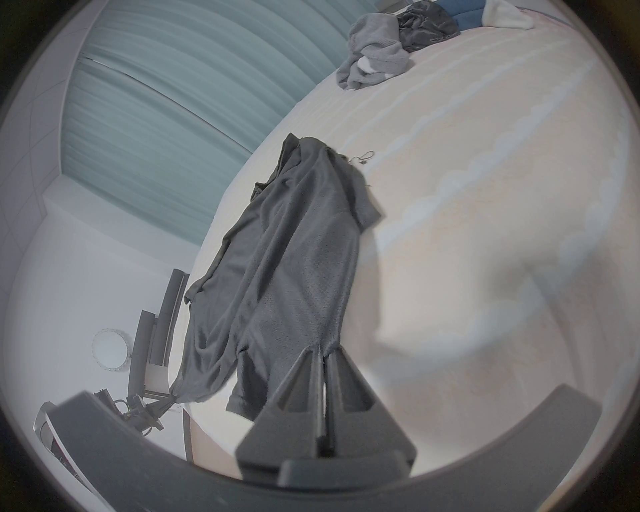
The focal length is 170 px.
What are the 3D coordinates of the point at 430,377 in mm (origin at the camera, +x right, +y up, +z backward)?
(51, -55, -60)

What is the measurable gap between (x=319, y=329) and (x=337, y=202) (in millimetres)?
89

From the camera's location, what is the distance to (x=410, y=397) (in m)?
0.062

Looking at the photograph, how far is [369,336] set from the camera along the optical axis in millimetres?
90

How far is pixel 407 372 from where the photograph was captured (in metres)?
0.068

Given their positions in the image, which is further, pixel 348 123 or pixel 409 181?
pixel 348 123

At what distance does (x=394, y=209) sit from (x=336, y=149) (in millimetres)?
146

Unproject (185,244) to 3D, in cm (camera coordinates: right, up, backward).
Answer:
(-191.3, 17.8, -207.8)

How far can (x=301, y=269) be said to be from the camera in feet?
0.405

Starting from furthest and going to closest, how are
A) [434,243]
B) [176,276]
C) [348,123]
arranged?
[176,276] → [348,123] → [434,243]

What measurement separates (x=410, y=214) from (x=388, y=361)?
87 millimetres

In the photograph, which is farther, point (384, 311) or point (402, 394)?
point (384, 311)

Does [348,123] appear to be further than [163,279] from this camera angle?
No

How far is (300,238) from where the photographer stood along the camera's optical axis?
137mm

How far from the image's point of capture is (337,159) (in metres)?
0.157

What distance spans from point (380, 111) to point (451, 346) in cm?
25.2

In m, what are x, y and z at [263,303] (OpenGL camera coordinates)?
(-0.050, -0.042, -0.148)

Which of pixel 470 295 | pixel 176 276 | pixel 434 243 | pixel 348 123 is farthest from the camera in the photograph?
pixel 176 276

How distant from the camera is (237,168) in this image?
1.439m

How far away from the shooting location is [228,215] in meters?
0.593

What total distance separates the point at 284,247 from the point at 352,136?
0.546ft

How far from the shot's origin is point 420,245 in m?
0.089

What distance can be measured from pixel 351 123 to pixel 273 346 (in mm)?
287
